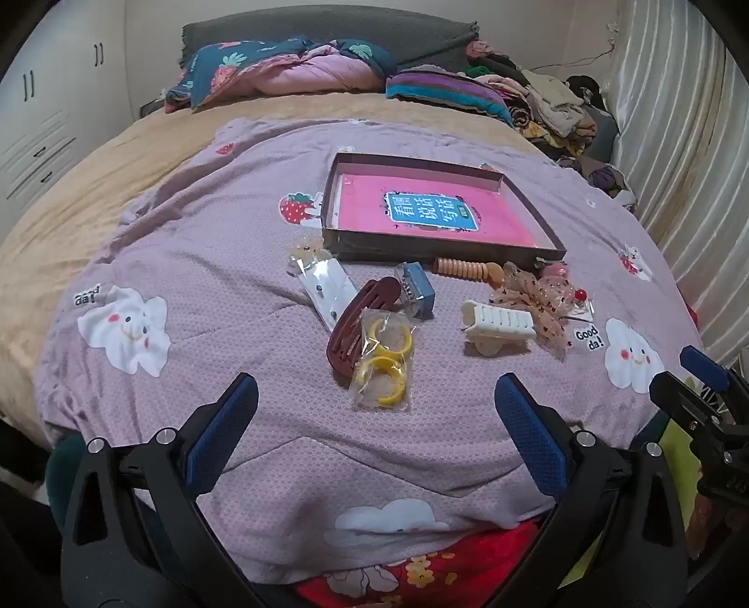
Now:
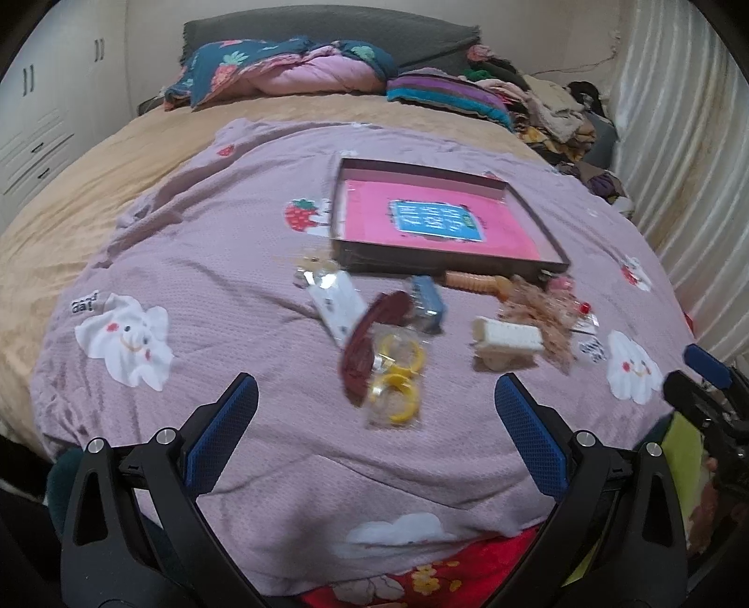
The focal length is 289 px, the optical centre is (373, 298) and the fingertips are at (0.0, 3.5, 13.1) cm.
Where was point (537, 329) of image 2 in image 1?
[530, 314]
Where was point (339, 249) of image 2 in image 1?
[332, 238]
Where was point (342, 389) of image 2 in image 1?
[330, 372]
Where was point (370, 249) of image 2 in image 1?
[363, 237]
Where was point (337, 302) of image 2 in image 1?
[328, 289]
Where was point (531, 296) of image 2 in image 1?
[524, 282]
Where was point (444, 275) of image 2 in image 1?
[436, 262]
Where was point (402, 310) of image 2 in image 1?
[393, 296]
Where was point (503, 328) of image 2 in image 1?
[494, 312]
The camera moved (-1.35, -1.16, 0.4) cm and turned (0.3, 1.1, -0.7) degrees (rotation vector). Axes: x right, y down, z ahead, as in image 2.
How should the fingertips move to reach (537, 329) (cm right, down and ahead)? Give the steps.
Same point in image 1: (530, 314)
Lens distortion: too large to triangulate
Estimated depth ≈ 24.0 cm
Right of the camera ≈ 15.4 cm
Down from the camera ≈ 2.9 cm
Offset = (right, down, depth) - fingertips = (15.4, 2.9, 24.0) - (0.0, 3.5, 13.1) = (15.4, -0.6, 10.9) cm
Between the fingers? no
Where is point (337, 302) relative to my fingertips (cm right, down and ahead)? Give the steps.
Same point in image 1: (328, 289)
Lens distortion: small
Corrected for the turn = (328, 289) rotated by (-0.3, -1.1, 0.7) degrees = (322, 290)
Disparity in x = 322 - 337 = -15 px
Pixels from centre = 322 - 373 = -51 px
Depth = (focal length × move right - pixels from centre × move ahead) / disparity = (289 × (-1.35) - (-51) × 0.4) / (-15) = (-390.15 - (-20.4)) / (-15) = -369.75 / (-15) = 24.6 cm
Right of the camera = (x - centre x) × depth / focal length = (337 - 373) × 24.6 / 289 = -3.1 cm
Down from the camera = (y - centre y) × depth / focal length = (302 - 298) × 24.6 / 289 = 0.3 cm
Offset = (right, down, depth) - fingertips = (-3.1, 0.3, 24.6) - (0.0, 3.5, 13.1) = (-3.1, -3.2, 11.5) cm
Between the fingers? no
